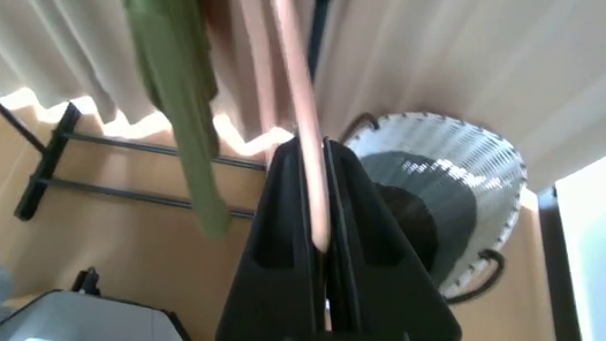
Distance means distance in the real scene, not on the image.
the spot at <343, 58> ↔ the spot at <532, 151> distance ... 681 millimetres
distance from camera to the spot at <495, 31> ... 781 millimetres
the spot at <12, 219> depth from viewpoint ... 1002 millimetres
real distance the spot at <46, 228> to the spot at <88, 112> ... 368 millimetres
